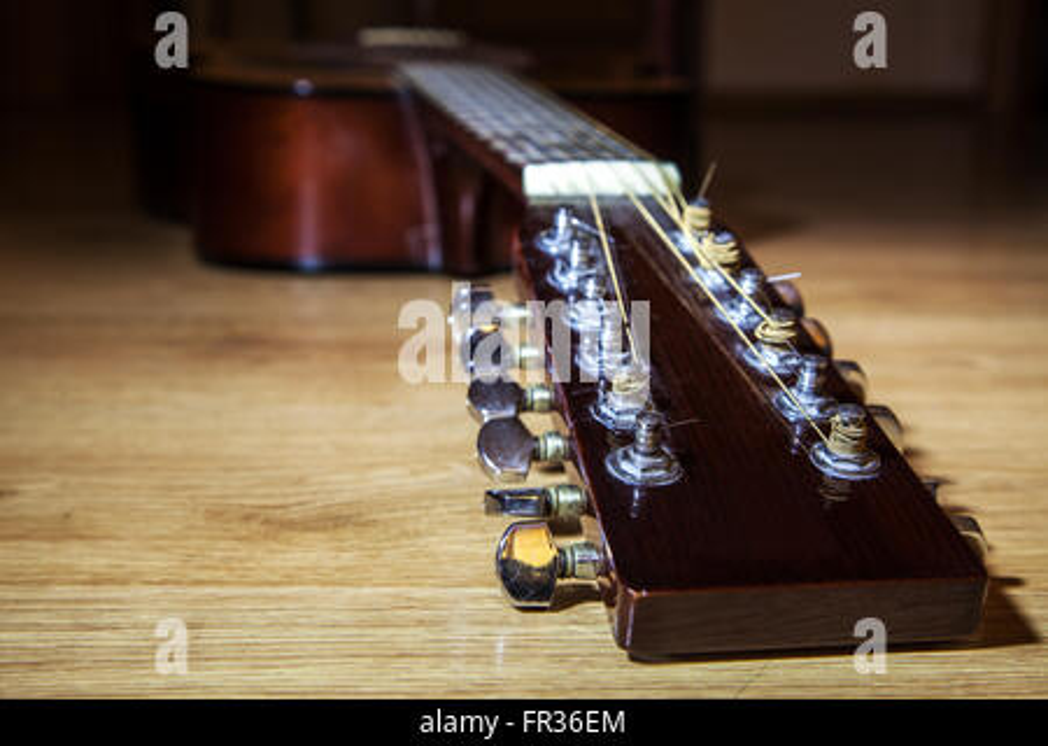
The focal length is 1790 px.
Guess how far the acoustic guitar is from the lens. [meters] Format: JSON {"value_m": 0.513}
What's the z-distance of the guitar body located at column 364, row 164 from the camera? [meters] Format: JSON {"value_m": 0.944}
